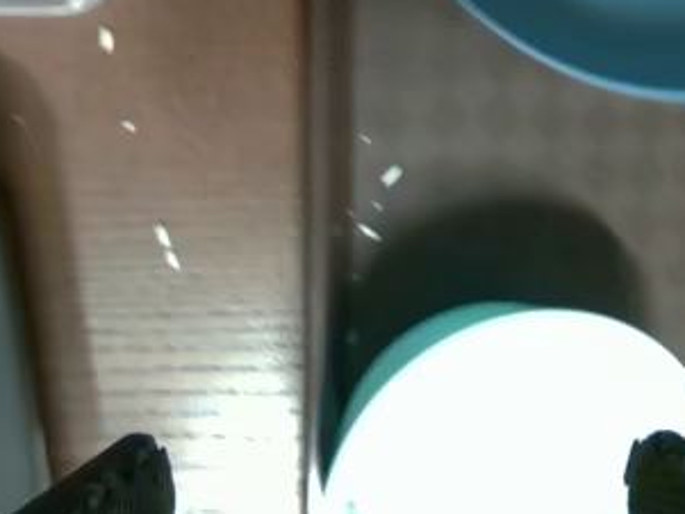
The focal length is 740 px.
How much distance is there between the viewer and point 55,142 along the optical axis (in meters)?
0.216

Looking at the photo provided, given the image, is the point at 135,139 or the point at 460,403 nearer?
the point at 135,139

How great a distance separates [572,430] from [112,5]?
0.202m

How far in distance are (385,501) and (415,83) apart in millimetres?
139

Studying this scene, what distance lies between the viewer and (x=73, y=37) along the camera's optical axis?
0.210 metres

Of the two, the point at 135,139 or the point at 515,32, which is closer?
the point at 515,32

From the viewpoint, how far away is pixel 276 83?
0.221 metres

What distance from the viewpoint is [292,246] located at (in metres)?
0.233

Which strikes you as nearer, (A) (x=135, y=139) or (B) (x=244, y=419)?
(A) (x=135, y=139)

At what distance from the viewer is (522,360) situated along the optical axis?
0.802ft

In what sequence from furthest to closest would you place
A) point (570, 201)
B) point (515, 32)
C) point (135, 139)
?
1. point (570, 201)
2. point (135, 139)
3. point (515, 32)

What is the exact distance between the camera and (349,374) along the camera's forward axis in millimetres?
242

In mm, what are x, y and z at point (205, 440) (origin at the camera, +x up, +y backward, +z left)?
(-58, -244, 43)

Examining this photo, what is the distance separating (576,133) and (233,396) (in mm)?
140

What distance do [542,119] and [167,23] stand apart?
0.119 meters

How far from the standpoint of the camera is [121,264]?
8.93 inches

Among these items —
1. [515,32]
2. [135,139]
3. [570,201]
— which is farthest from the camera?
[570,201]

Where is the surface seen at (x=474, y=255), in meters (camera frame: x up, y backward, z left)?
(0.000, -0.240, -0.043)

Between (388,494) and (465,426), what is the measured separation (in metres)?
0.035

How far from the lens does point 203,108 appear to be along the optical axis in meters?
0.220

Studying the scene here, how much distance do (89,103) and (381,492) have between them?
15.4 cm

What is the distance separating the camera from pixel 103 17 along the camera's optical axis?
8.27 inches

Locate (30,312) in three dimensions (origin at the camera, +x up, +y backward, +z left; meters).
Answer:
(-0.016, -0.226, 0.092)
